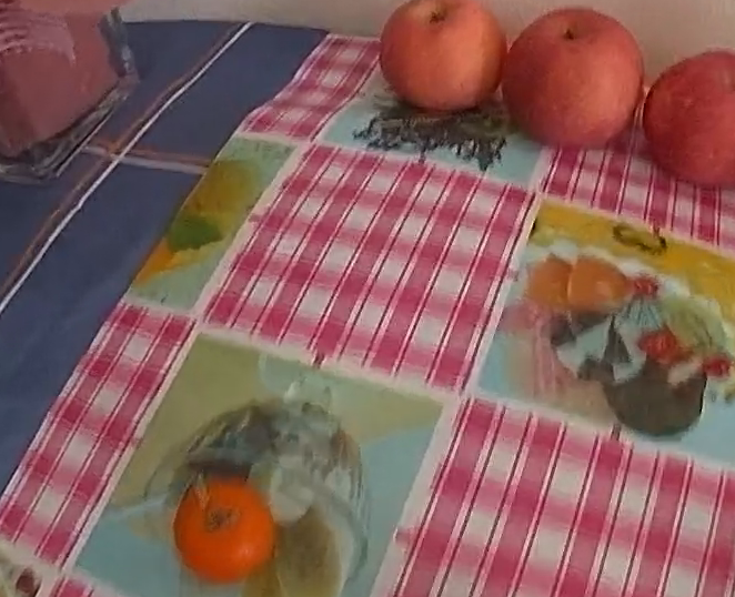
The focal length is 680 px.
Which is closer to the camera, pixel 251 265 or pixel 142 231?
pixel 251 265

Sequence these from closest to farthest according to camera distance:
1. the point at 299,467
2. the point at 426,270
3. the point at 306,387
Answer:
the point at 299,467, the point at 306,387, the point at 426,270

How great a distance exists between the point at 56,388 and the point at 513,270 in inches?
8.44

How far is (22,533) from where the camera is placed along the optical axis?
0.246 metres

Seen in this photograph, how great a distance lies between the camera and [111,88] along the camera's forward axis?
42.7cm

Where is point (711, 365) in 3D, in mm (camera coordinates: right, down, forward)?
(145, 23, 262)

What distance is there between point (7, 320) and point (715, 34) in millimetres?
430

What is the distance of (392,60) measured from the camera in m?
0.367

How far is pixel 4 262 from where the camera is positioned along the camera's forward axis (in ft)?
1.144

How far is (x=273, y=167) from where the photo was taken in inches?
14.15

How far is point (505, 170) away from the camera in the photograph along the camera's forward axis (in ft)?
1.140

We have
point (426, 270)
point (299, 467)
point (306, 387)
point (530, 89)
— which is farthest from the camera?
point (530, 89)

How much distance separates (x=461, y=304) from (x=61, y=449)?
7.24 inches

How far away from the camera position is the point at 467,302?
0.952 ft

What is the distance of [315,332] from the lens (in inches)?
11.45

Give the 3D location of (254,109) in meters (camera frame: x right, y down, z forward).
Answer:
(-0.068, -0.119, 0.408)

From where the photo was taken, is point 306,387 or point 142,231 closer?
point 306,387

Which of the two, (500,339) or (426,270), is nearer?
(500,339)

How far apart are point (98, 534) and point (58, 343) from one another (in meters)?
0.105

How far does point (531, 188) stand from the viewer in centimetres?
33.7

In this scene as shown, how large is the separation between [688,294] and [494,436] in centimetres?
11.7

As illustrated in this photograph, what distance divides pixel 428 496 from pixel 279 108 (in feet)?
0.838

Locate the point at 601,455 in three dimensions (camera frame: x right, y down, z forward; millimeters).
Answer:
(89, 58, 244)
